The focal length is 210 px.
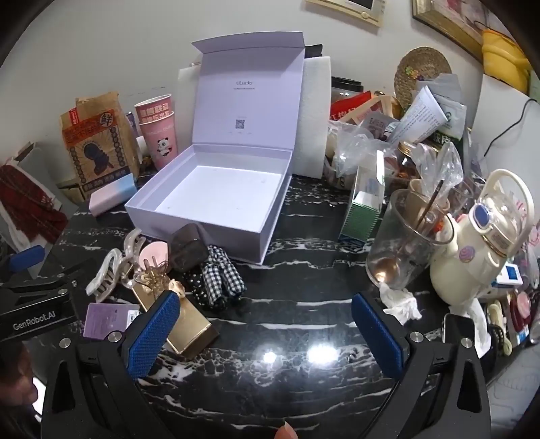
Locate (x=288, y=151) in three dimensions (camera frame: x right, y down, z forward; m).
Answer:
(0.042, -0.150, 0.377)

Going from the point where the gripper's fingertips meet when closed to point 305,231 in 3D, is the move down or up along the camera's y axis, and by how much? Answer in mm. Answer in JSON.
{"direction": "up", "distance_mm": 34}

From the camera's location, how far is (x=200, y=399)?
0.491ft

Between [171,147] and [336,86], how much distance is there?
44.4 centimetres

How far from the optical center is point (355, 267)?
264 millimetres

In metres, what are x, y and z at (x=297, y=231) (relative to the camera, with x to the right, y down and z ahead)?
(0.046, 0.002, 0.311)

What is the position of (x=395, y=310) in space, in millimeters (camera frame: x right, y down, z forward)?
(152, 95, 198)

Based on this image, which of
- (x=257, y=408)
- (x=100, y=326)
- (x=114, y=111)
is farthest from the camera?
(x=114, y=111)

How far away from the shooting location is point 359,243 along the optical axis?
0.935 feet

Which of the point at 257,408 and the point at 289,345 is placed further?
the point at 289,345

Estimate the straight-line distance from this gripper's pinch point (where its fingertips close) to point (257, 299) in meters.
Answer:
0.115

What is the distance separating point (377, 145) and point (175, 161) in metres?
0.376

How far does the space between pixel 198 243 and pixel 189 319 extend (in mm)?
79

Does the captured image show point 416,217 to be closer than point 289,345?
No

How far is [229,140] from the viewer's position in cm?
39.4

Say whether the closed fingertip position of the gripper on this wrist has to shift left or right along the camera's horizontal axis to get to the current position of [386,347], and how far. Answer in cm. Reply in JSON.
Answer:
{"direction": "right", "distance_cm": 4.9}

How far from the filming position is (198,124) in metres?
0.394

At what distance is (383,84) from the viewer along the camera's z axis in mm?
480

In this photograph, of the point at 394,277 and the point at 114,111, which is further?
the point at 114,111

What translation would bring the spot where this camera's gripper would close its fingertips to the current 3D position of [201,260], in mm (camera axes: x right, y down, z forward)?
(-71, -4, 87)

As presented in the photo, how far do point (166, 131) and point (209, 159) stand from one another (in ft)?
0.398

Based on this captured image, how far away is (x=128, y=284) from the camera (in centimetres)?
22.4

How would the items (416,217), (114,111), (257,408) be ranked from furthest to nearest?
(114,111), (416,217), (257,408)

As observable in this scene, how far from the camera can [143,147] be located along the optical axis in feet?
1.579

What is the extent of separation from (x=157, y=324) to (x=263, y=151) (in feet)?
1.217

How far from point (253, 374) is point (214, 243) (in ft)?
0.543

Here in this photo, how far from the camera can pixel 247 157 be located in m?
0.409
